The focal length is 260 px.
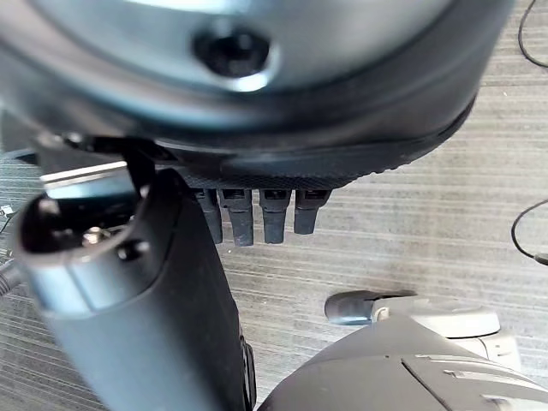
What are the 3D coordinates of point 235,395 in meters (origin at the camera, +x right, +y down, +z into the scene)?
(-0.010, 0.047, 0.068)

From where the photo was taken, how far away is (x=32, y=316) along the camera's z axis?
0.819 meters

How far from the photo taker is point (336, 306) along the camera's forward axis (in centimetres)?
61.5

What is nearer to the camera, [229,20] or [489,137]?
[229,20]

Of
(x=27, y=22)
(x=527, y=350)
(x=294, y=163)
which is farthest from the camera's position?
(x=527, y=350)

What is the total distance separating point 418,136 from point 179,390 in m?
0.081

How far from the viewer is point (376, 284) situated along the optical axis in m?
0.615

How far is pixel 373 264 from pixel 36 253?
652 mm

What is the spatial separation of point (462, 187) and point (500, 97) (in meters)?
0.217

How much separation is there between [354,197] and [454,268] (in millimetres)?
264

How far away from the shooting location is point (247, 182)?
8.1cm

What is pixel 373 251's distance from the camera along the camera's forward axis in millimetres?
621

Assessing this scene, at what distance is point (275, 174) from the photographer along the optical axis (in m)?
0.072

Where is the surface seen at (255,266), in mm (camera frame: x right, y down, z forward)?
(-46, 142, 716)

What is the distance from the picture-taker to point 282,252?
2.272ft

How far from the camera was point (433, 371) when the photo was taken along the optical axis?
6.00 inches

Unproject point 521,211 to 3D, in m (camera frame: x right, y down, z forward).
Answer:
(0.526, -0.008, 0.538)

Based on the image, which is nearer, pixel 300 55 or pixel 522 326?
pixel 300 55

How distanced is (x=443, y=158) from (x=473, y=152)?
2.29 inches

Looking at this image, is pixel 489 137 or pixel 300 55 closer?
pixel 300 55

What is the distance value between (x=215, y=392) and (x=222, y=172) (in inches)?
2.14

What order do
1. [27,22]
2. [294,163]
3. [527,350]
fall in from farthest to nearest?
[527,350]
[294,163]
[27,22]

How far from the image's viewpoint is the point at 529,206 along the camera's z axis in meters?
0.534
